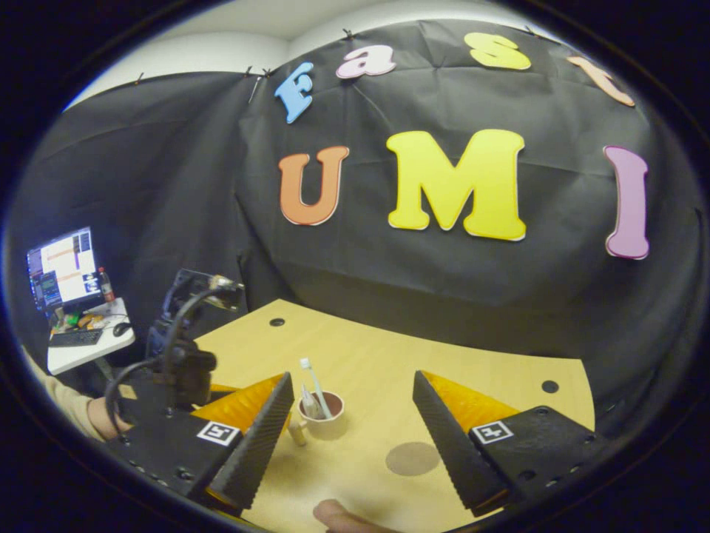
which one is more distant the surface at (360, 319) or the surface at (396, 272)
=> The surface at (360, 319)
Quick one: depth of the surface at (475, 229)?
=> 516 mm
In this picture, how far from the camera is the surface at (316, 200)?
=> 788 mm
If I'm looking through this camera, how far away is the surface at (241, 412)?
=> 85 mm
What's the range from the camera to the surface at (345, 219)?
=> 737 mm
